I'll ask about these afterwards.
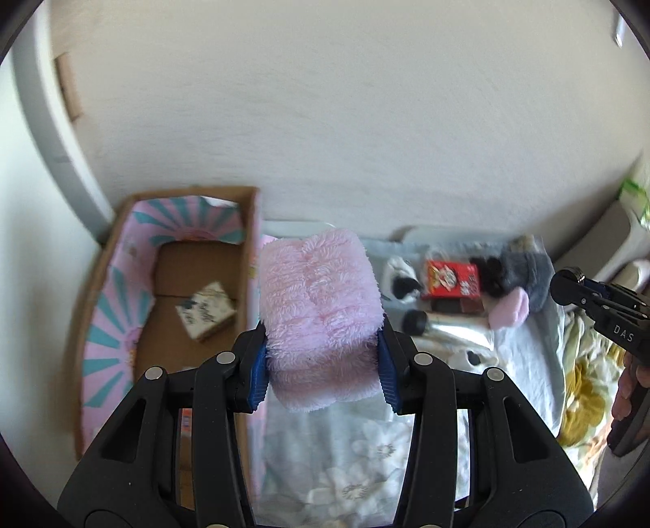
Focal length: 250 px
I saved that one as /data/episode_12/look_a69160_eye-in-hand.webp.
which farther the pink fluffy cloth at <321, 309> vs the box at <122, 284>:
The box
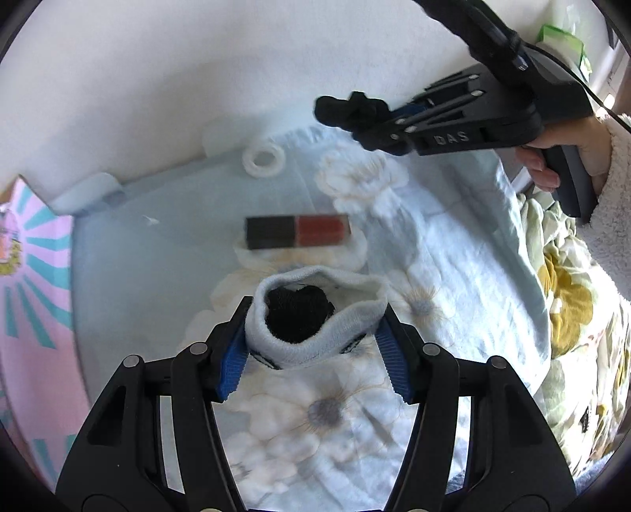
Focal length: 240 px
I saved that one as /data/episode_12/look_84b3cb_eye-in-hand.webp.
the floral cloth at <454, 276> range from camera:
22.1 cm
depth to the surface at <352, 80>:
18.4 cm
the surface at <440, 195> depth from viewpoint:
26.5 cm
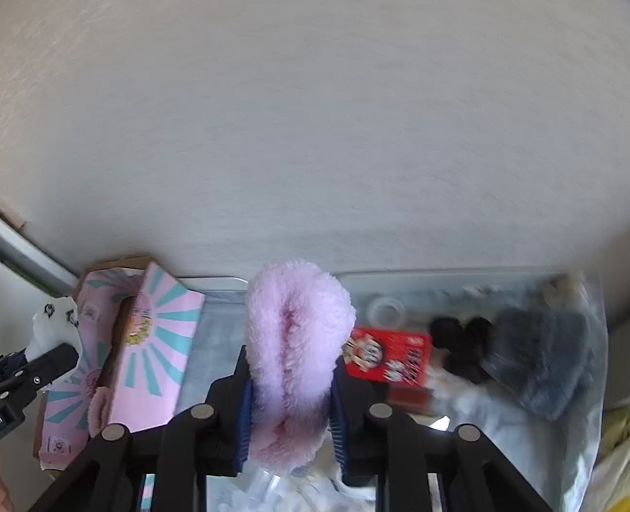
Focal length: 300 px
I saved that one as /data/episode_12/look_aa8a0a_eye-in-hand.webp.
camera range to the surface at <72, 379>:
30.0 cm
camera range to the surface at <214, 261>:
33.5 cm
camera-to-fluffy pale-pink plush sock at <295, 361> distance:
9.2 cm
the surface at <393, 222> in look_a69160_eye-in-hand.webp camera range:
32.2 cm
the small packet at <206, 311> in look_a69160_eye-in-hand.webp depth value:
26.1 cm
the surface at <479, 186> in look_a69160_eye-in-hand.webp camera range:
26.7 cm
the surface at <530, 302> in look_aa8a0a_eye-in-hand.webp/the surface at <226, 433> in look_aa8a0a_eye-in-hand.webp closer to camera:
The surface at <226, 433> in look_aa8a0a_eye-in-hand.webp
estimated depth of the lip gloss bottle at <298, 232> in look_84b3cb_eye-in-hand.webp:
20.0 cm
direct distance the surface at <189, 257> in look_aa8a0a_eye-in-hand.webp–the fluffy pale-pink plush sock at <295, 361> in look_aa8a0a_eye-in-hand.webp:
28.2 cm
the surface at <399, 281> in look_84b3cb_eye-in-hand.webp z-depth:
21.1 cm
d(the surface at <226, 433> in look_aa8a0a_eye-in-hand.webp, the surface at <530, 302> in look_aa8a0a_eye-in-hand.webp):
32.7 cm
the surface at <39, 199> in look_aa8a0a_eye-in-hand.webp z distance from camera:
23.7 cm
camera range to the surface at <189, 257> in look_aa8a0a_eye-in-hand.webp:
33.3 cm
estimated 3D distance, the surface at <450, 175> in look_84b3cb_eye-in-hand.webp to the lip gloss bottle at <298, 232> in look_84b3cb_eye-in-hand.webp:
22.5 cm
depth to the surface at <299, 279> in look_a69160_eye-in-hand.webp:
11.2 cm
